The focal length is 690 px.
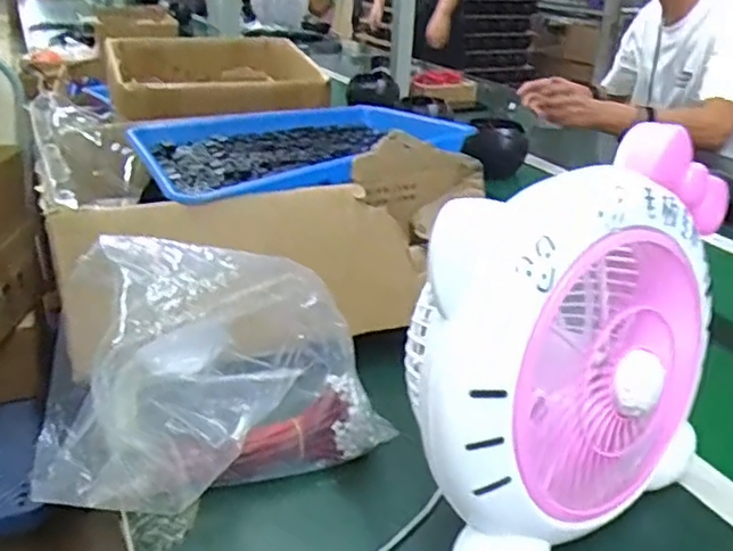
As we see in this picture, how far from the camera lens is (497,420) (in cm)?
37.9

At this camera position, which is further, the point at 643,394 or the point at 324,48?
the point at 324,48

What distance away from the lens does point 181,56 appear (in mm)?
952

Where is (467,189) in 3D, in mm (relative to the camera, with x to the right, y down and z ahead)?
(99, -84, 683)

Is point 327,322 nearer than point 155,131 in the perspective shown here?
Yes

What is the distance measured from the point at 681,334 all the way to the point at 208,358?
1.078ft

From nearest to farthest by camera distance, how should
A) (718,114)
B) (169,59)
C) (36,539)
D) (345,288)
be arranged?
(345,288)
(169,59)
(36,539)
(718,114)

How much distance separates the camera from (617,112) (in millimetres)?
1205

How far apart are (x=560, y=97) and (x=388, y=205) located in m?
0.675

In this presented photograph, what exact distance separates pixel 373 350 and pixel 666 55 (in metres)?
1.175

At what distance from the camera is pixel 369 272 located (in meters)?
0.660

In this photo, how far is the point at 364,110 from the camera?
0.878 m

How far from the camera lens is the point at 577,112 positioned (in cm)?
119.1

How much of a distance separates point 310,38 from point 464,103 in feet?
2.930

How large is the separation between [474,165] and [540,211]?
1.009 ft

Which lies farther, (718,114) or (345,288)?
(718,114)

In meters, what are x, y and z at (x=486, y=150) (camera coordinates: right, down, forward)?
(0.199, -0.206, 1.149)

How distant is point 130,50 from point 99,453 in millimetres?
622

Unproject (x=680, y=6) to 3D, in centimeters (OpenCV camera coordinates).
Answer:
(65.8, -56.5, 145.8)

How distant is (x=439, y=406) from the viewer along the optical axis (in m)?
0.379

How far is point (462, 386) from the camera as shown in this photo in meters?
0.376

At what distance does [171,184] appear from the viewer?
63.6cm

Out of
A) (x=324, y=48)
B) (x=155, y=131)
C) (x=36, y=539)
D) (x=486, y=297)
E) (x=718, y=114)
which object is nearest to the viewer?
(x=486, y=297)
